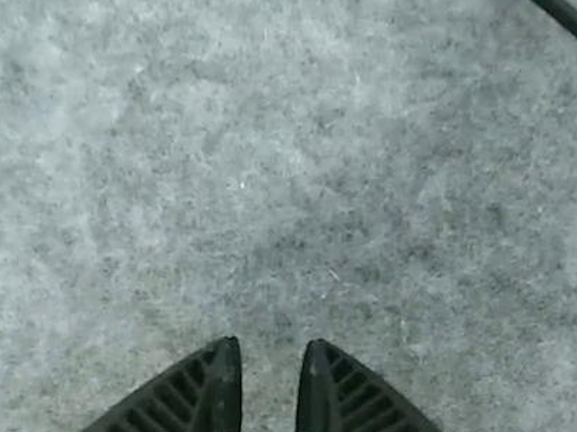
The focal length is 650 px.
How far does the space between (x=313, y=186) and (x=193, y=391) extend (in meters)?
0.058

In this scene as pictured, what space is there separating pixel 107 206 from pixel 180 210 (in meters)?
0.016

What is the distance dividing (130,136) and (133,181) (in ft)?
0.034

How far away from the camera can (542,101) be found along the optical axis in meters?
0.159

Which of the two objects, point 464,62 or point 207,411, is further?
point 464,62

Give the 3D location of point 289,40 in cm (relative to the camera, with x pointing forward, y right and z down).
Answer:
(15.2, 0.0, -4.0)

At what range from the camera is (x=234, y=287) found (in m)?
0.149

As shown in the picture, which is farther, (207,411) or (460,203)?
(460,203)

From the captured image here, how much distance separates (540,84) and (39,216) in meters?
0.121

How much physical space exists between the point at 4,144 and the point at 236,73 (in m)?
0.054

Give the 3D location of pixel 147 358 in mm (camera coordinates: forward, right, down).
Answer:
(146, -32, 33)

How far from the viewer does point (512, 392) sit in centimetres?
15.7

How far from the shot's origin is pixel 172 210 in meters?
0.147

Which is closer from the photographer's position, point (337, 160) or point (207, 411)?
point (207, 411)

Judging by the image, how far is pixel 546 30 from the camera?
0.524 ft

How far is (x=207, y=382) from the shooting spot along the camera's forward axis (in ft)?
0.384

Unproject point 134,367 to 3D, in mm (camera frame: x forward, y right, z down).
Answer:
(145, -35, 34)

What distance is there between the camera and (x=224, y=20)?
150 mm

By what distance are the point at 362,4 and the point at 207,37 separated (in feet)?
0.121

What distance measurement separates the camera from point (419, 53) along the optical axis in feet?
0.511

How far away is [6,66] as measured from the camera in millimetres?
143
